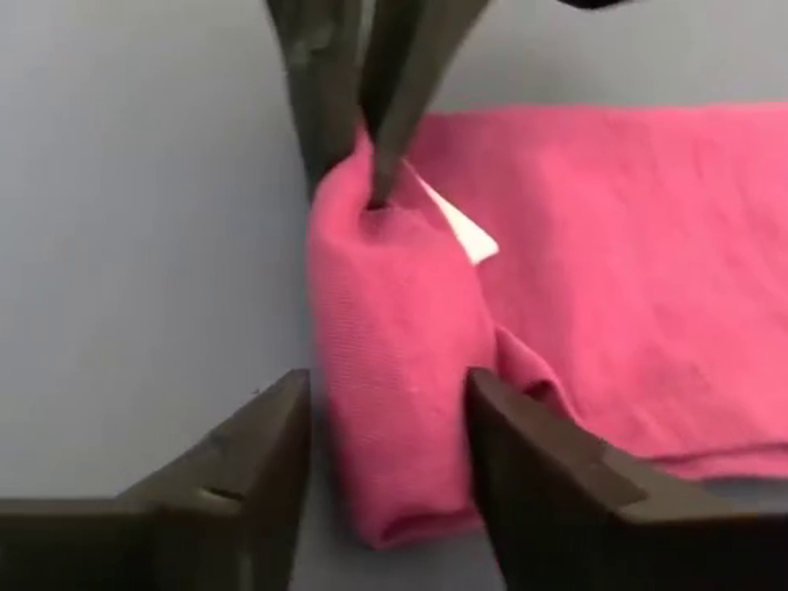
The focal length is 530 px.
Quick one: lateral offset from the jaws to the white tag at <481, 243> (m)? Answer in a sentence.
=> The left-right offset of the white tag at <481, 243> with respect to the end effector is 0.031 metres right.
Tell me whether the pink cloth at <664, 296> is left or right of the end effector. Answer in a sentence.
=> To grasp the pink cloth at <664, 296>, the jaws have to slide right.
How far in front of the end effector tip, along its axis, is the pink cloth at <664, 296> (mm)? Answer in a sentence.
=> Looking down the gripper's axis, the fingertips are behind the pink cloth at <664, 296> by 44 millimetres.
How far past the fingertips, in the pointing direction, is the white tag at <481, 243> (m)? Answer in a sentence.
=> In the pointing direction, the distance still to close between the jaws and the white tag at <481, 243> is 0.053 metres.
